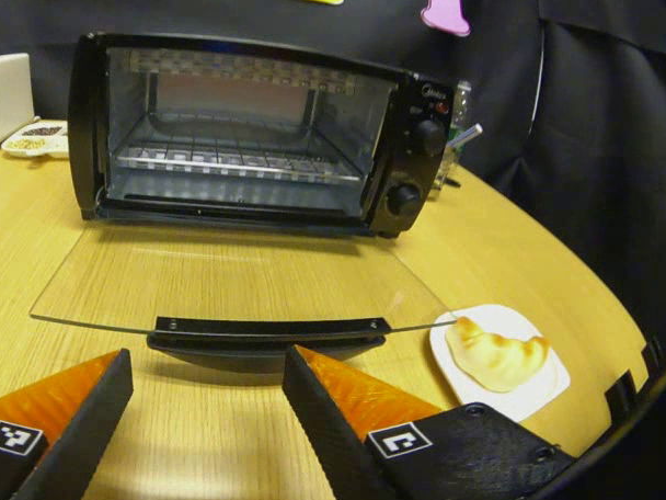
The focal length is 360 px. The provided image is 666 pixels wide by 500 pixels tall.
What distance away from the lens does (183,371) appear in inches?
7.21

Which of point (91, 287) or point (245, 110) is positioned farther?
point (245, 110)

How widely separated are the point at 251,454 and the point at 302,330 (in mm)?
83

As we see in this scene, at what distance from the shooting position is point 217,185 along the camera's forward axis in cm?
30.9

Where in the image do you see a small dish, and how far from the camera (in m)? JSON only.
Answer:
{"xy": [35, 138], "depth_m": 0.327}

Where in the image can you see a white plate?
(532, 388)

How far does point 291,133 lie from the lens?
447 mm

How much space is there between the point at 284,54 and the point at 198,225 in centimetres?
18.2

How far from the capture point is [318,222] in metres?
0.326

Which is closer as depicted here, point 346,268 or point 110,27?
point 346,268

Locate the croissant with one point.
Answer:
(496, 354)

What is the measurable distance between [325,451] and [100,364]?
0.094m

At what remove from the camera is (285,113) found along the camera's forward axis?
0.442 m

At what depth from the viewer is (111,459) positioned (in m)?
0.120

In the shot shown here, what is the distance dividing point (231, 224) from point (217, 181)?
5.4cm

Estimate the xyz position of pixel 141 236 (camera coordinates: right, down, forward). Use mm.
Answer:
(-164, -11, 269)

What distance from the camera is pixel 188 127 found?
38.7cm

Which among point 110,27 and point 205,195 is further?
point 110,27

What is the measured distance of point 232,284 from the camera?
258 millimetres

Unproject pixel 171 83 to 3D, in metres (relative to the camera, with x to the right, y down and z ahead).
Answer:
(-0.197, -0.245, 0.368)

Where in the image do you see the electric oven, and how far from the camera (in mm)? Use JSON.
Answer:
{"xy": [256, 133], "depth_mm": 424}
